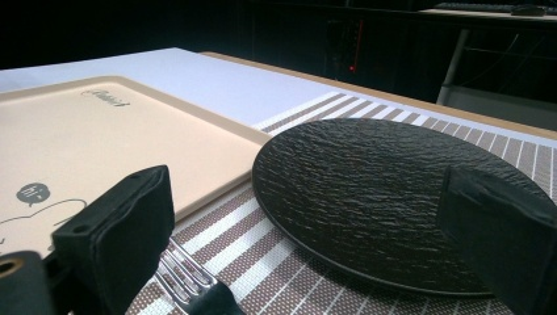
The additional distance from the camera to the point at [478, 45], beyond the point at [457, 187], is 1283 mm.
The additional distance from the camera to the plate near [367, 197], beyond the fork near [193, 281], is 55 mm.
The additional distance from the camera to the point at [354, 64], beyond the point at [397, 103], is 1363 mm.
The additional distance from the camera to the point at [388, 151], beyond the point at [419, 222], is 79 mm.
Measured point to point, the point at [388, 151] and the fork near [193, 281] are 203 mm apart.
The segment joining the point at [478, 45] and the plate near [367, 197] has a length of 1566 mm.
The distance separating the point at [419, 222] and the point at [354, 64] is roughly 1761 mm.
